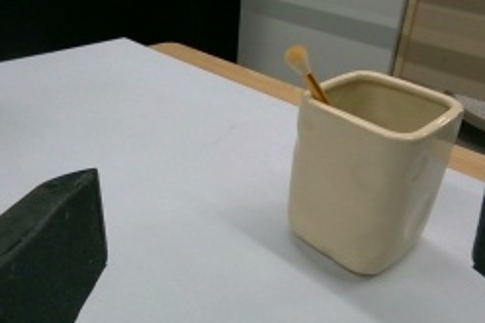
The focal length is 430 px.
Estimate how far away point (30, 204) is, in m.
0.076
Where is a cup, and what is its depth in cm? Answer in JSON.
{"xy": [376, 138], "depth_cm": 22.2}
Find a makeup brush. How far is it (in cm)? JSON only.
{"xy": [296, 57], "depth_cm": 23.8}
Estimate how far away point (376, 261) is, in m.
0.262
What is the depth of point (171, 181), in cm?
35.8
